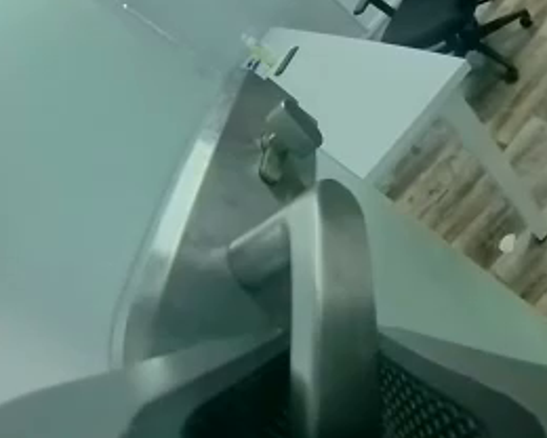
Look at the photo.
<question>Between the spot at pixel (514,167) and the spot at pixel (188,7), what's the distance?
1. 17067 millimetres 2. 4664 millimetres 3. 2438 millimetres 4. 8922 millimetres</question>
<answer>3. 2438 millimetres</answer>
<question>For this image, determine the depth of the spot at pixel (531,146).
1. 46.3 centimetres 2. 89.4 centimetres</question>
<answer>2. 89.4 centimetres</answer>
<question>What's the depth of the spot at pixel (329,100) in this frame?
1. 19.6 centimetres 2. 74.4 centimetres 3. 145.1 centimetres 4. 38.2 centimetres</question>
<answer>2. 74.4 centimetres</answer>
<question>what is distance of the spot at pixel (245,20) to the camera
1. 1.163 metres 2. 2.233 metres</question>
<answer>2. 2.233 metres</answer>
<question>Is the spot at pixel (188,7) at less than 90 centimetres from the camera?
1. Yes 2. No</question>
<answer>2. No</answer>
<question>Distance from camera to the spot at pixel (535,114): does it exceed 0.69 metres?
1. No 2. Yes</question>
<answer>2. Yes</answer>
